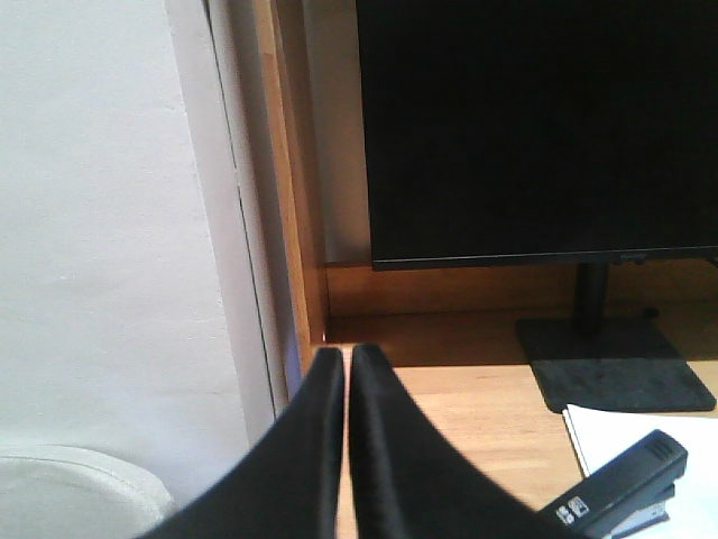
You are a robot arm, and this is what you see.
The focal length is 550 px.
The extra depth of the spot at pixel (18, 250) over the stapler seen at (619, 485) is 11.0 cm.
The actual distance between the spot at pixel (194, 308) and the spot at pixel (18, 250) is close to 17.4 cm.
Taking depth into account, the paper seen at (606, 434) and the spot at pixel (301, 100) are 46.2 cm apart.
